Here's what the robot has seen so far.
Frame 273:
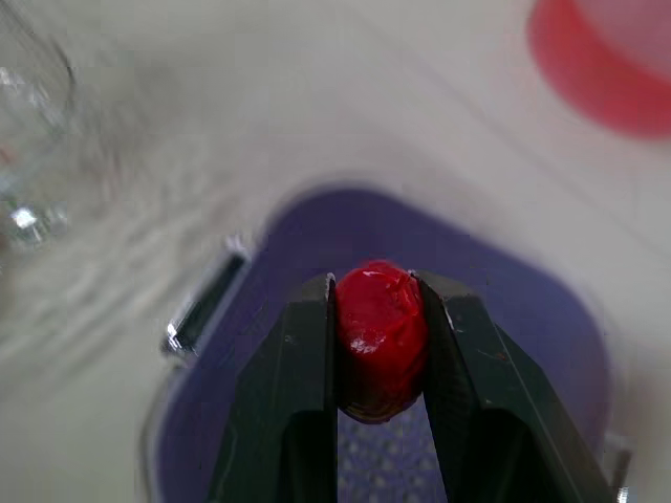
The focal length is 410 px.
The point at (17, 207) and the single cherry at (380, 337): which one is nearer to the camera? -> single cherry at (380, 337)
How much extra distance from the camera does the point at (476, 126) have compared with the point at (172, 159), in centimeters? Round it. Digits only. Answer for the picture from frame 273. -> 4
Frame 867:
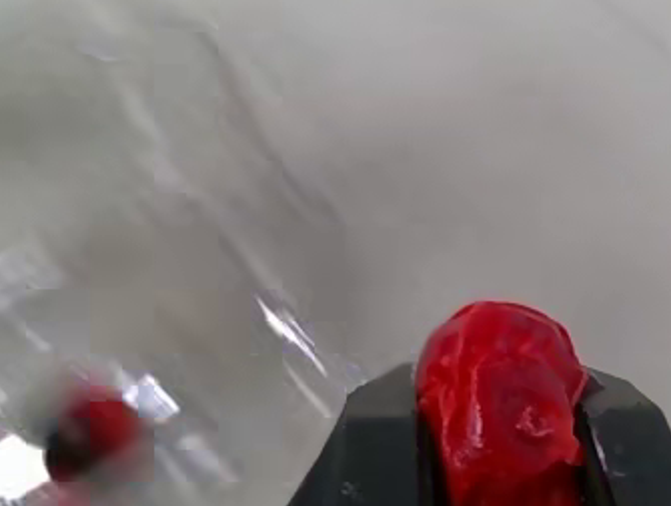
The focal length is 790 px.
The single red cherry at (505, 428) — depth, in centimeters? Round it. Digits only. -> 7
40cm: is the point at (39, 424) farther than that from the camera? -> no
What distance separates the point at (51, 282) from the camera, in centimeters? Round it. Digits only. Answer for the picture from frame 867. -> 30
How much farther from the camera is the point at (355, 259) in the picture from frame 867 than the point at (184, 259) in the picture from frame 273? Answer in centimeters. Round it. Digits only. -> 6
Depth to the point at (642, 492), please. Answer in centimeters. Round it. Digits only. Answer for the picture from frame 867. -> 6
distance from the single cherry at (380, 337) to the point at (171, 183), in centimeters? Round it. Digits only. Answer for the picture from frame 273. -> 20
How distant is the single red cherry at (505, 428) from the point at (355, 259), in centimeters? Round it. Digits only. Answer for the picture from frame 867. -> 21
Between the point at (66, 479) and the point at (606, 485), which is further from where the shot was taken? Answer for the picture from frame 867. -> point at (66, 479)
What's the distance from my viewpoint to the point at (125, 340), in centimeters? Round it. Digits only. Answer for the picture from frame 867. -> 28
